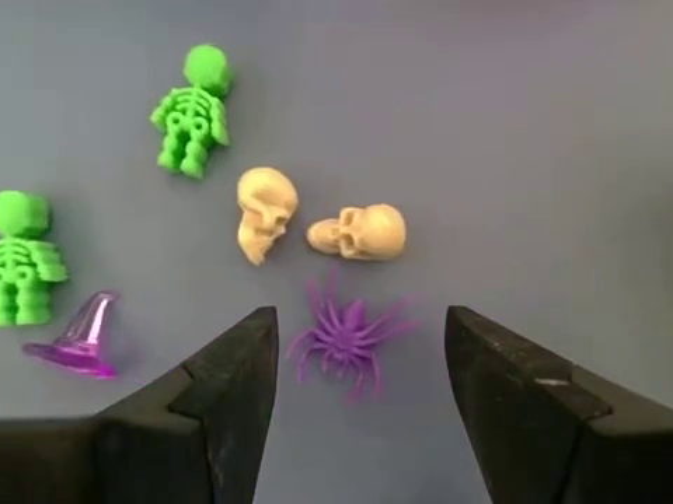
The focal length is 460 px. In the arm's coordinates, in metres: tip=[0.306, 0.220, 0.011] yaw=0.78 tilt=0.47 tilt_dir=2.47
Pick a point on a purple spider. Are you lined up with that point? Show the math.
Purple spider: at (347, 336)
Where the gripper would land: (364, 325)
Gap right in the picture ≈ -0.004 m
Gap up in the picture ≈ -0.003 m
Picture right, in the arm's axes = (cos(yaw), sin(yaw)) = (cos(0.78), sin(0.78)) = (0.711, 0.703)
Picture up, in the arm's axes = (-sin(yaw), cos(yaw)) = (-0.703, 0.711)
Move = gap right × picture right + gap up × picture up = -0.004 × (0.711, 0.703) + (-0.003) × (-0.703, 0.711) = (-0.001, -0.005) m
Target = tip + move = (0.306, 0.220) + (-0.001, -0.005) = (0.305, 0.215) m
Length of the move = √((-0.001)² + (-0.005)²) = 0.005 m
Lined up (within 0.02 m)? 0.005 < 0.02, so yes
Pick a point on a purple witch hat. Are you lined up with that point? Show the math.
Purple witch hat: at (76, 343)
Where the gripper would land: (364, 325)
Gap right in the picture ≈ -0.075 m
Gap up in the picture ≈ -0.006 m
Picture right, in the arm's axes = (cos(yaw), sin(yaw)) = (cos(0.78), sin(0.78)) = (0.711, 0.703)
Picture up, in the arm's axes = (-sin(yaw), cos(yaw)) = (-0.703, 0.711)
Move = gap right × picture right + gap up × picture up = -0.075 × (0.711, 0.703) + (-0.006) × (-0.703, 0.711) = (-0.049, -0.057) m
Target = tip + move = (0.306, 0.220) + (-0.049, -0.057) = (0.257, 0.163) m
Length of the move = √((-0.049)² + (-0.057)²) = 0.075 m
Lined up (within 0.02 m)? 0.075 ≥ 0.02, so no
